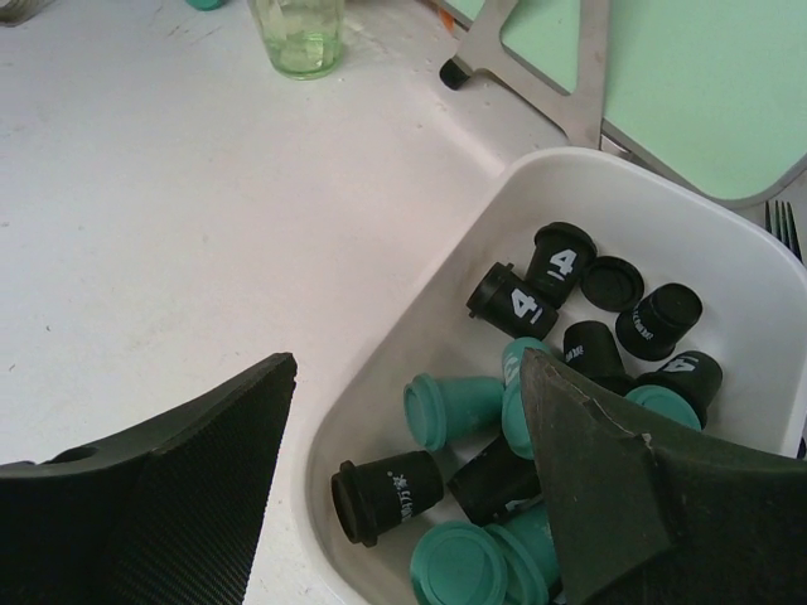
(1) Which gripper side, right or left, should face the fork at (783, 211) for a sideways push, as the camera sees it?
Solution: right
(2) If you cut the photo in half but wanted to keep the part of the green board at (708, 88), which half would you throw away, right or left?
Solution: left
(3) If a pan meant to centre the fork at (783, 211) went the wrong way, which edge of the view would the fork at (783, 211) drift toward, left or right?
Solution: right
